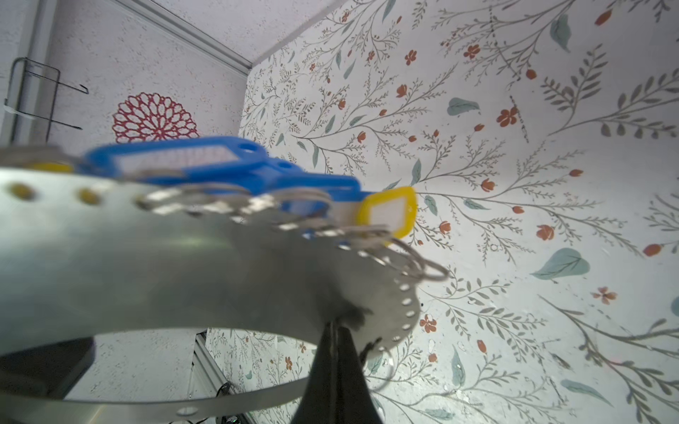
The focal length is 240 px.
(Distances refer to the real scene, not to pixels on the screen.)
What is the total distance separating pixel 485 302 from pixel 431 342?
0.217 feet

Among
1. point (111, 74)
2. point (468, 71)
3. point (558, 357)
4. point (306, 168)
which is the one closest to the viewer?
point (558, 357)

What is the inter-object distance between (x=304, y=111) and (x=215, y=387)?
61.3 centimetres

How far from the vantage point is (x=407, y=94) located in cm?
29.4

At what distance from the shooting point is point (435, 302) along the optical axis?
0.790 feet

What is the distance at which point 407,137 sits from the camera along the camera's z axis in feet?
0.94

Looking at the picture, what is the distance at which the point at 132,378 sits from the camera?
573 millimetres

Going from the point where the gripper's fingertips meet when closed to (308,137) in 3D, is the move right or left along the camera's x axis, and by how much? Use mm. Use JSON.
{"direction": "left", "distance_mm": 52}

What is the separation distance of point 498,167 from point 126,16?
774 millimetres

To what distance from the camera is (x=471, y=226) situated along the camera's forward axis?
0.745 ft

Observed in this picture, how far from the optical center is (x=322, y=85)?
0.41 meters

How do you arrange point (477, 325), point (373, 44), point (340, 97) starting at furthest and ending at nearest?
point (340, 97)
point (373, 44)
point (477, 325)

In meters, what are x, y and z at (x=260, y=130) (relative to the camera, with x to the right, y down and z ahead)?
(-0.183, -0.166, 0.560)

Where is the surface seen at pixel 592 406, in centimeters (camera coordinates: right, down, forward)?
(17.4, 12.9, 16.2)

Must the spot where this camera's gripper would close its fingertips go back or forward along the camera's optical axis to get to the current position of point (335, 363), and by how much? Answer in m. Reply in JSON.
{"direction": "back", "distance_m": 0.020}

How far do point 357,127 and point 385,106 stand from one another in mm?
50

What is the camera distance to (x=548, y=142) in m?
0.20

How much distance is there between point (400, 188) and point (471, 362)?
171mm

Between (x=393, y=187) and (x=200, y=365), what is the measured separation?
679 millimetres

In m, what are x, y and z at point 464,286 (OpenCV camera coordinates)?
(0.120, 0.071, 0.225)

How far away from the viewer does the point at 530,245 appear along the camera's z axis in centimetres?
19.5

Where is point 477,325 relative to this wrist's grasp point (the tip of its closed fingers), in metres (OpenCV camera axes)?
(0.127, 0.051, 0.119)

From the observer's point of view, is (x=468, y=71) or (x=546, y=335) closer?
(x=546, y=335)

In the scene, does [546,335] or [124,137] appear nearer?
[546,335]

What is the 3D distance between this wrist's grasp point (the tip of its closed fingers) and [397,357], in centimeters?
20.8

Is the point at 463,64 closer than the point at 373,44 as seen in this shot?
Yes

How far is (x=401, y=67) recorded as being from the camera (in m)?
0.31
